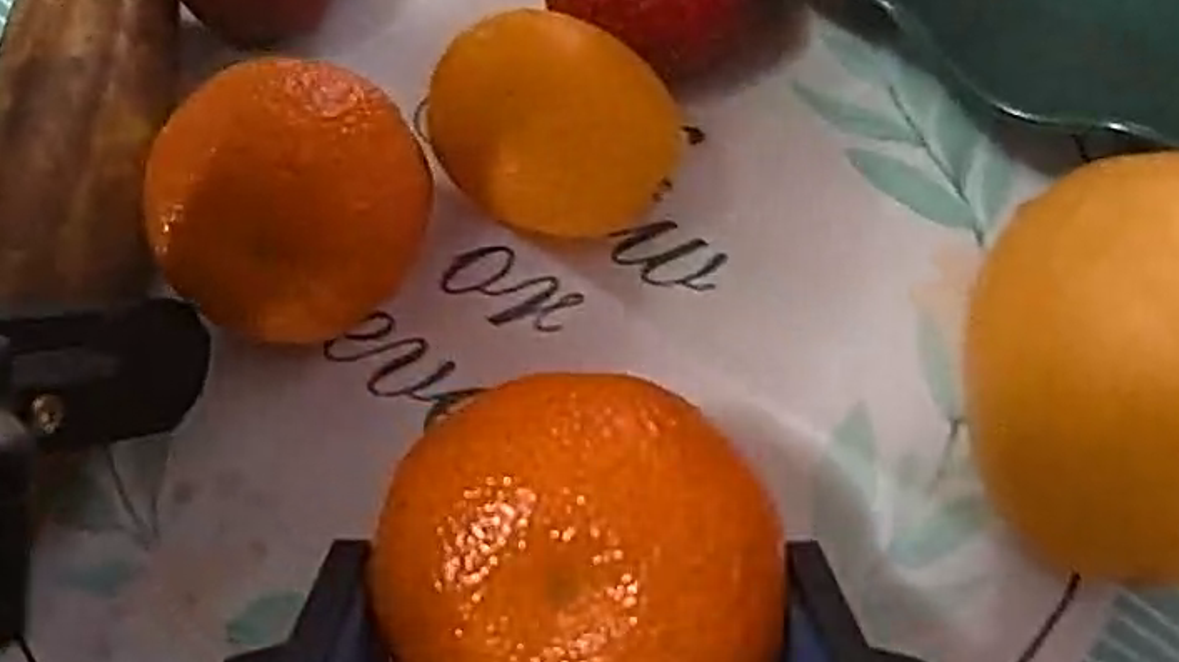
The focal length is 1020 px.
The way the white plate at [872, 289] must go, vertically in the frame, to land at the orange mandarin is down.
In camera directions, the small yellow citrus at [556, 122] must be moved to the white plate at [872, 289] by 0.047m to the right, 0.022m down and 0.013m forward.
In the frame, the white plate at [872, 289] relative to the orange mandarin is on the right.
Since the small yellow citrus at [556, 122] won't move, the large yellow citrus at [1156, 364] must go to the left in the image to meet it.
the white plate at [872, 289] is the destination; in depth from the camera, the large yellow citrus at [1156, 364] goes farther
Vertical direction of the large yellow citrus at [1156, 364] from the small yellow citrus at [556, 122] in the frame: down
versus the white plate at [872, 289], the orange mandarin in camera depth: closer
